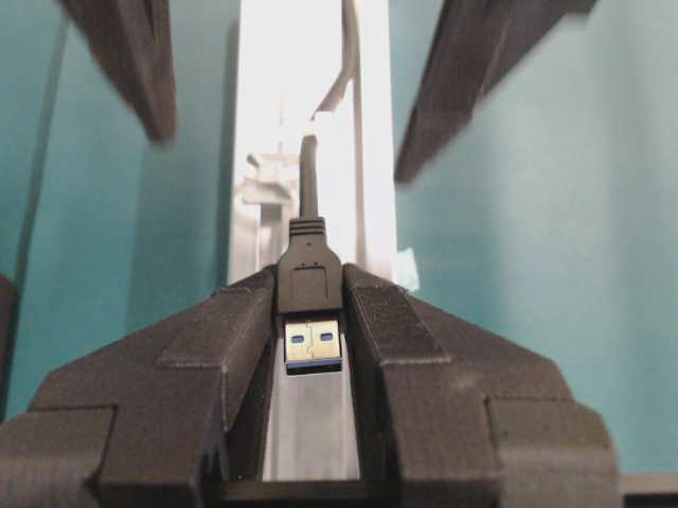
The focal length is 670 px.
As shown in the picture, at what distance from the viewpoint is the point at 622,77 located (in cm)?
28.5

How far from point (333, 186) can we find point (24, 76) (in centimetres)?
14.9

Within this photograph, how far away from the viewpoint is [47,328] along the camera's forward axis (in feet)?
0.84

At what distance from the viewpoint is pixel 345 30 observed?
0.28 meters

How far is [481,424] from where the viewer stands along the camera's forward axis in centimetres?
7.4

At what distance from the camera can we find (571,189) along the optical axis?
269mm

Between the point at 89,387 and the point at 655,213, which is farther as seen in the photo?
the point at 655,213

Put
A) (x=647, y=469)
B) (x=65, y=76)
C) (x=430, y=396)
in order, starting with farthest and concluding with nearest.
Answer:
(x=65, y=76) → (x=647, y=469) → (x=430, y=396)

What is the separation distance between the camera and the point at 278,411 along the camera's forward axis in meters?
0.23

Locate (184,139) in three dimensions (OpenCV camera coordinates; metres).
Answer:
(-0.059, -0.047, 0.283)

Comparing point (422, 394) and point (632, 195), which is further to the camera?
point (632, 195)

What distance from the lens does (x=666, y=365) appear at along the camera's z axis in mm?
245

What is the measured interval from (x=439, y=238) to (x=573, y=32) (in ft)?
0.38

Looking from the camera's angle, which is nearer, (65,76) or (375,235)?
(375,235)

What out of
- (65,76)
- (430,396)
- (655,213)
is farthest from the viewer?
(65,76)

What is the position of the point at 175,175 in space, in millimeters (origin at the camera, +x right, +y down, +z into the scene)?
(-62, -31, 277)

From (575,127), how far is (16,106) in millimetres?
238

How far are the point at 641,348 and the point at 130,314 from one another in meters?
0.19

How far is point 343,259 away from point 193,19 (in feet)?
0.45

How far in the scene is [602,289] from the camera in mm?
256

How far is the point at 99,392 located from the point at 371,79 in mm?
213

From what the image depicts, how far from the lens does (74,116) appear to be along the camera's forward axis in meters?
0.29

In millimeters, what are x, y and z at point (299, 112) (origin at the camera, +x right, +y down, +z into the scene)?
(-10, -54, 266)
